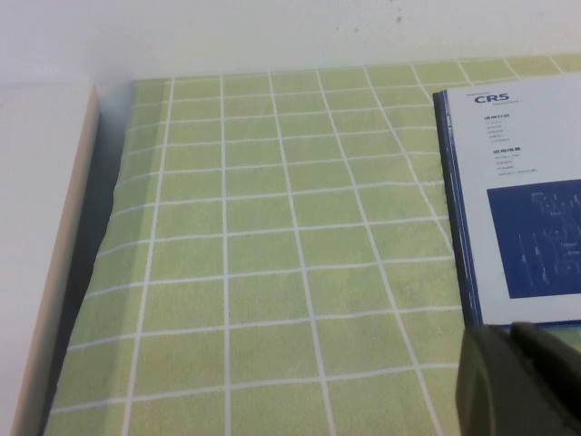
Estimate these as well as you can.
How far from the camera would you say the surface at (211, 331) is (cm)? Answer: Its depth is about 32.6 centimeters.
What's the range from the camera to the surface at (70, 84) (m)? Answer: About 0.594 meters.
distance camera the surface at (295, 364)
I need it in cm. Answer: 30.7 centimeters, roughly.
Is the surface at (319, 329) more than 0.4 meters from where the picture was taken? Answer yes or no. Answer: no
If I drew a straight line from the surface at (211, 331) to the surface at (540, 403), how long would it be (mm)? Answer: Somewhere around 262 millimeters.
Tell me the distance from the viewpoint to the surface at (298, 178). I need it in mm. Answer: Estimated at 447 millimeters.
